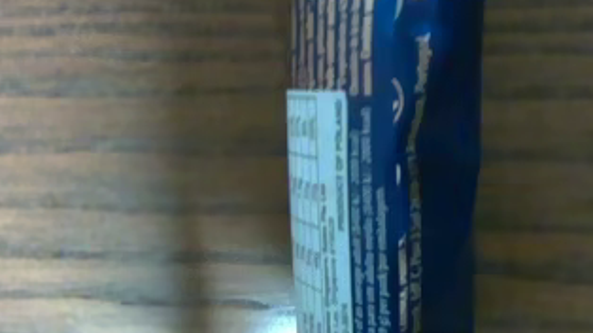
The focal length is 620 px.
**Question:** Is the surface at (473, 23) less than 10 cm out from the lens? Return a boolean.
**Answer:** True

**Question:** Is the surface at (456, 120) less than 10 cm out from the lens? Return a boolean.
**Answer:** True

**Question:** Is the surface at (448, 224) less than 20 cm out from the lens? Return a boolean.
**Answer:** True

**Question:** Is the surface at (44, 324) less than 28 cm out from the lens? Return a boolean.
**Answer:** True

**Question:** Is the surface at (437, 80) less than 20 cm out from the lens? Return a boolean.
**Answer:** True

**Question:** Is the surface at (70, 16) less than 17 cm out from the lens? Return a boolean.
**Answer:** True

